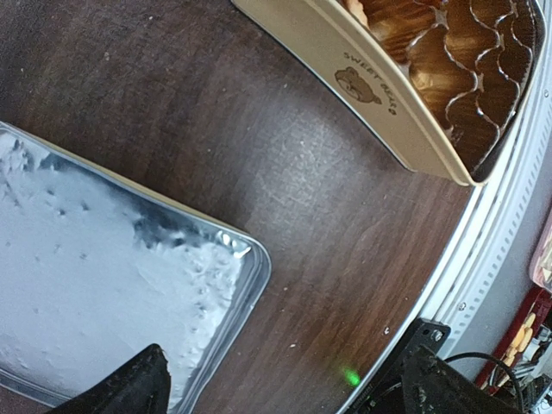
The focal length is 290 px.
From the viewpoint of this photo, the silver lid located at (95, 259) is 13 cm away.
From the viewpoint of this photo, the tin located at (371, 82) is 12 cm away.
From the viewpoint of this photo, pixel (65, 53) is 10 cm away.
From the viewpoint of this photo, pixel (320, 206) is 17 cm away.
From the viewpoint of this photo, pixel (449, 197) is 21 cm away.
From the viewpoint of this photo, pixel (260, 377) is 20 cm away.
